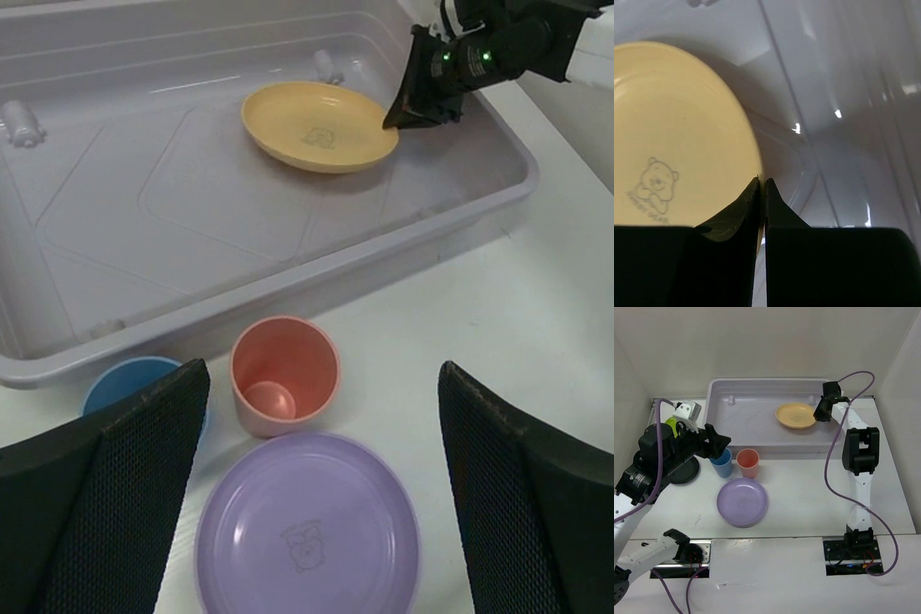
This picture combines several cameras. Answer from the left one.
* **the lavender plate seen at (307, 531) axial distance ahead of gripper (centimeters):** 5.2
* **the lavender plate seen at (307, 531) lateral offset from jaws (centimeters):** 2.4 to the left
